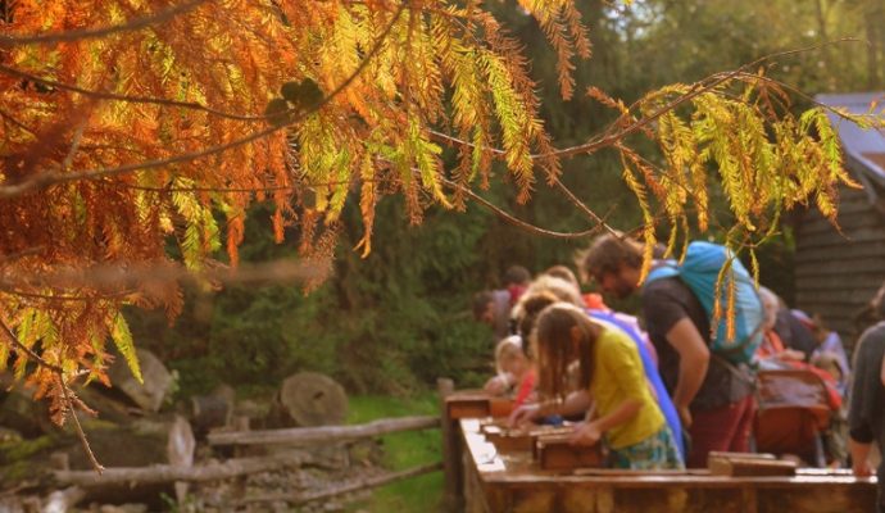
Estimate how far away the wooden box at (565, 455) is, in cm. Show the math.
Edges: (535, 453), (603, 453)
True size ~ 27.2 cm
Apparent size = 603 - 535 = 68 px
Focal length ~ 1390 px
Distance = focal length * true size / apparent size = 1390 * 27.2 / 68 = 556.0 cm
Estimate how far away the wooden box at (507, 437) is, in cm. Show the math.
Edges: (481, 432), (533, 441)
True size ~ 23.9 cm
Apparent size = sqrt((533 - 481)**2 + (441 - 432)**2) = 53 px
Distance = focal length * true size / apparent size = 1390 * 23.9 / 53 = 626.8 cm
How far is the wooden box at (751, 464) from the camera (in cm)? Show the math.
Edges: (707, 464), (796, 466)
True size ~ 32.7 cm
Apparent size = sqrt((796 - 707)**2 + (466 - 464)**2) = 89 px
Distance = focal length * true size / apparent size = 1390 * 32.7 / 89 = 510.7 cm
